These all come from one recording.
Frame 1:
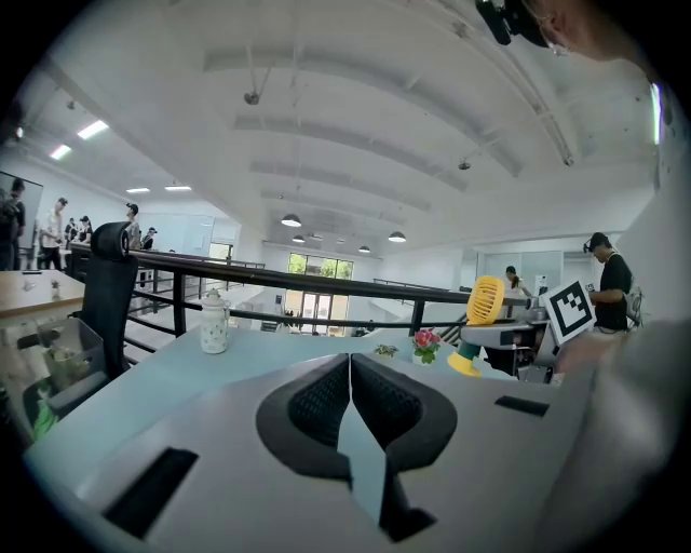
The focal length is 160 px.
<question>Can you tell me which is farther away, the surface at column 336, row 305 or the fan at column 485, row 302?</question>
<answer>surface at column 336, row 305</answer>
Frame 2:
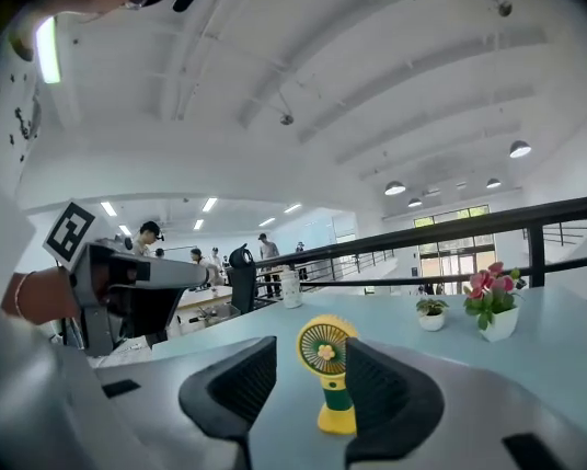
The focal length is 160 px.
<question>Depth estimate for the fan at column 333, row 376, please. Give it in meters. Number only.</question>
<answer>0.15</answer>
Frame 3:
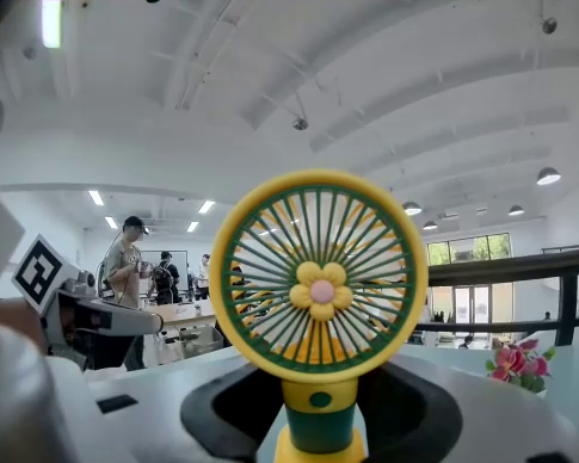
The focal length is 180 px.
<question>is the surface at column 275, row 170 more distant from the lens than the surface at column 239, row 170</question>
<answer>yes</answer>
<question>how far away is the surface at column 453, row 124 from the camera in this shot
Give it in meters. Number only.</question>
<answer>2.42</answer>
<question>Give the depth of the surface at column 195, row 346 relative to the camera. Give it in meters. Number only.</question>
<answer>0.95</answer>
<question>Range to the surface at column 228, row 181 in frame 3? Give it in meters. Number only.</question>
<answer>2.63</answer>
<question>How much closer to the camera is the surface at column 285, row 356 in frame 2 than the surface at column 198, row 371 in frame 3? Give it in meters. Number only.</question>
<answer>0.12</answer>
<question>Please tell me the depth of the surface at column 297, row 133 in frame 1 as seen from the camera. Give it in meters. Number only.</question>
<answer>2.41</answer>
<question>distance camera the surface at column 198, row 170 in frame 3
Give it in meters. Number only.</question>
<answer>2.38</answer>
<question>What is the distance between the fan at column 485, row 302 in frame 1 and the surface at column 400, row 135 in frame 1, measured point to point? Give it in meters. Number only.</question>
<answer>3.42</answer>
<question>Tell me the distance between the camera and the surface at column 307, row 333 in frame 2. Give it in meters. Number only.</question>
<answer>0.17</answer>
